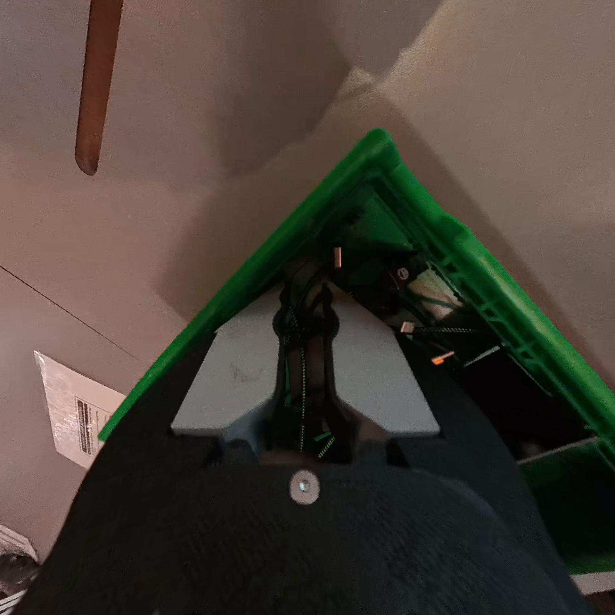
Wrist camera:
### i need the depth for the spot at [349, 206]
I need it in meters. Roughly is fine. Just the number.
0.13

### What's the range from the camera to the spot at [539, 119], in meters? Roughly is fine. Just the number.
0.13

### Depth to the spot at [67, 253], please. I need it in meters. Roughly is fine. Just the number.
0.24

